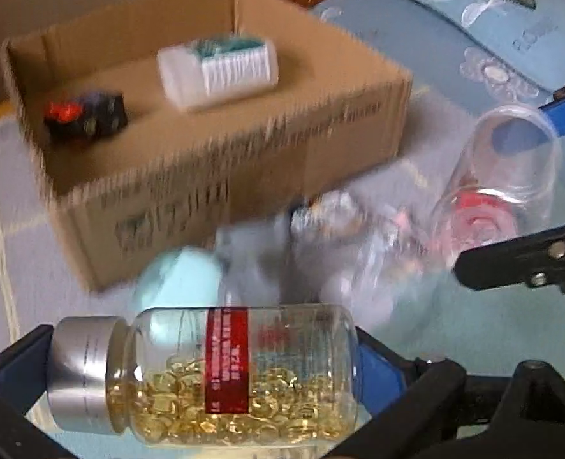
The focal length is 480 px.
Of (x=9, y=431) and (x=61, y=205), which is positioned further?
(x=61, y=205)

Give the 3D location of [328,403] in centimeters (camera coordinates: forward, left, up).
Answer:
(12.2, -1.3, -4.6)

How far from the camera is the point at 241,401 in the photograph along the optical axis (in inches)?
4.68

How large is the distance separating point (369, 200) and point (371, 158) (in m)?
0.031

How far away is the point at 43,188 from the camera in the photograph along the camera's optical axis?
0.700 feet

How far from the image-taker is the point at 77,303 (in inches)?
10.21

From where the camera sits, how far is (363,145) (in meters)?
0.324

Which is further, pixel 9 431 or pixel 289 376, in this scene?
pixel 289 376

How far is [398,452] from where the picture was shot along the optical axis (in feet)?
0.221

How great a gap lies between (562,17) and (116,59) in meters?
0.840

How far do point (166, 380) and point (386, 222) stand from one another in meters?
0.234

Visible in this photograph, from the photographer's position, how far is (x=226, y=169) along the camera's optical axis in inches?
10.20

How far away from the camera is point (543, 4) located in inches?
30.78

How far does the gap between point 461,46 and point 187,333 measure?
820 millimetres

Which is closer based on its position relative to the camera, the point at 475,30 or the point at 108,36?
the point at 108,36

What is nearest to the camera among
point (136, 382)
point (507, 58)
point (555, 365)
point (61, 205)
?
point (136, 382)

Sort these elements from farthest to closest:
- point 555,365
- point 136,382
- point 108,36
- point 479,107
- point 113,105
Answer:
point 479,107
point 108,36
point 113,105
point 555,365
point 136,382

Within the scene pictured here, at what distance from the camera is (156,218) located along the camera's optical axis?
252 mm

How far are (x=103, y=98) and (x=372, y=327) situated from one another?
0.244 m

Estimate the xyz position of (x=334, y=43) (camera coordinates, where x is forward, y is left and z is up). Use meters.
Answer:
(0.365, -0.046, 0.150)

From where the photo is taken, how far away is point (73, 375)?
116mm

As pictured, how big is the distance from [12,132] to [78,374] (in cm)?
33.3

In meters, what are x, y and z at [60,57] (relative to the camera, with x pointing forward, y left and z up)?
(0.384, 0.200, 0.161)
